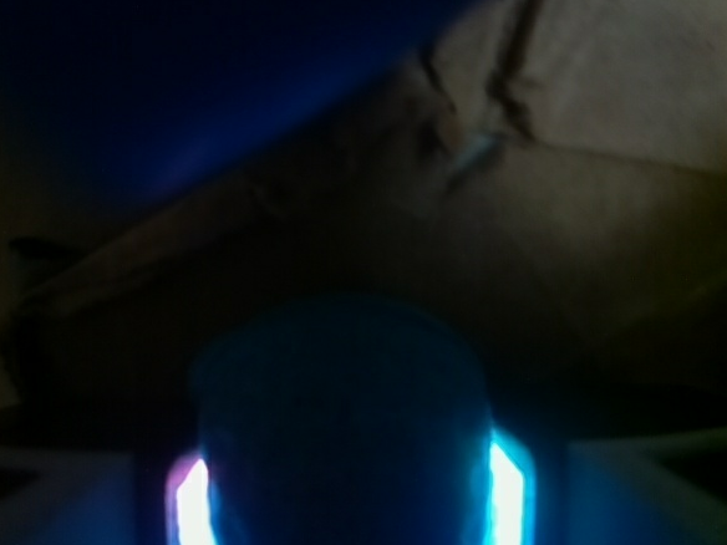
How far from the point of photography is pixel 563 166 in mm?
47

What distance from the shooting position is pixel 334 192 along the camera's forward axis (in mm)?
45

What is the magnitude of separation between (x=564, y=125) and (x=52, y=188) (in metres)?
0.056

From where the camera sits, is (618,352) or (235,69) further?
(618,352)

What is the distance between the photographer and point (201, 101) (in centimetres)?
3.9

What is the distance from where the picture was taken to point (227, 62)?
3.8cm

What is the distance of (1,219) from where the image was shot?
4.1 centimetres

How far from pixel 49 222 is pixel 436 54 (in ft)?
0.148

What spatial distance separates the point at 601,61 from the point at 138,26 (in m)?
0.046

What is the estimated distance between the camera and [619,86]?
43mm

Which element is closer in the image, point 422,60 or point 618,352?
point 422,60

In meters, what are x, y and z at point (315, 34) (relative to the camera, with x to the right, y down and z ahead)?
(-0.004, -0.022, 0.038)

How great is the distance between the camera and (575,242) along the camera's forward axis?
5.2cm

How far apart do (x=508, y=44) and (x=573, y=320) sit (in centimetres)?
3.7

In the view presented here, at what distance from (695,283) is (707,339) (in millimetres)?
11

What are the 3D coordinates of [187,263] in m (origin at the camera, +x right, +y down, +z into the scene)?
(-0.020, -0.001, 0.046)

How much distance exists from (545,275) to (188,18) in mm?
49

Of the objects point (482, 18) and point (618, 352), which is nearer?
point (482, 18)

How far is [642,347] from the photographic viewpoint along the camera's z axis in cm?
6.0

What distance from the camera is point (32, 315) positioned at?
46 millimetres

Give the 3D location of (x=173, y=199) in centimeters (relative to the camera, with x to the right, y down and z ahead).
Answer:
(-2.0, -0.8, 4.3)
